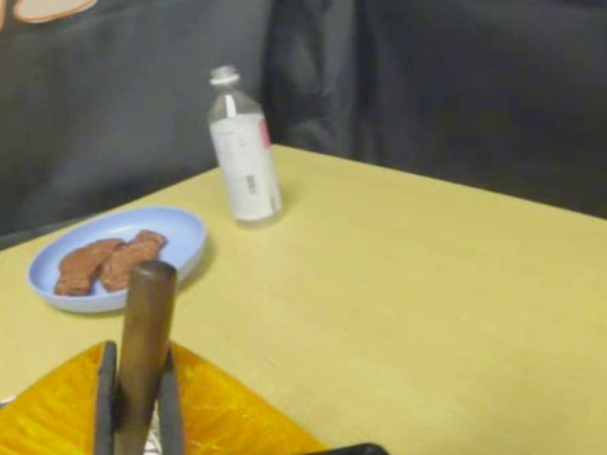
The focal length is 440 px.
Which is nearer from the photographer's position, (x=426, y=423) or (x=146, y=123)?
(x=426, y=423)

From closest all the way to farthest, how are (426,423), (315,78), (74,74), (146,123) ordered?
(426,423) → (74,74) → (146,123) → (315,78)

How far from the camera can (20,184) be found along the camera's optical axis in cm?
66.5

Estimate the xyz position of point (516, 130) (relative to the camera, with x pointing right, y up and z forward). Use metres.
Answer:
(0.489, 0.213, 0.863)

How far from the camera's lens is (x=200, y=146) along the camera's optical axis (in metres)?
0.83

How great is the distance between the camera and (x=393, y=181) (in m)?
0.62

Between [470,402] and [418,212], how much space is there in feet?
1.01

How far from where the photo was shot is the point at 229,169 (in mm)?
493

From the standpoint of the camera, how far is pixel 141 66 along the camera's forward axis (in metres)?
0.72

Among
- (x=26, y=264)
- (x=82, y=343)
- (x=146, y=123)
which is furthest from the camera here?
(x=146, y=123)

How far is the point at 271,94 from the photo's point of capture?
2.922 feet

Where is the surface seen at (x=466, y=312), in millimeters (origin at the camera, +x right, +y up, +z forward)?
(139, -79, 336)

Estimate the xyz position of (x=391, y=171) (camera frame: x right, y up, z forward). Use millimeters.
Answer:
(138, 91, 657)

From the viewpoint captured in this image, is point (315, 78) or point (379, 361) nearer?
point (379, 361)

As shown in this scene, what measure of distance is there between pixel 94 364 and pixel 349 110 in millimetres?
931

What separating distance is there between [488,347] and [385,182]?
0.37 meters

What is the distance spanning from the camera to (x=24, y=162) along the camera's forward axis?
2.148 ft

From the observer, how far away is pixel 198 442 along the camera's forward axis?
9.0 centimetres

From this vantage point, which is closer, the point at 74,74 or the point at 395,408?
the point at 395,408

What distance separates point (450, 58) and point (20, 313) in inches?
38.09

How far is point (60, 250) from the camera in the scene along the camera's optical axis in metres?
0.49

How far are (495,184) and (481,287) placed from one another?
27.04 inches
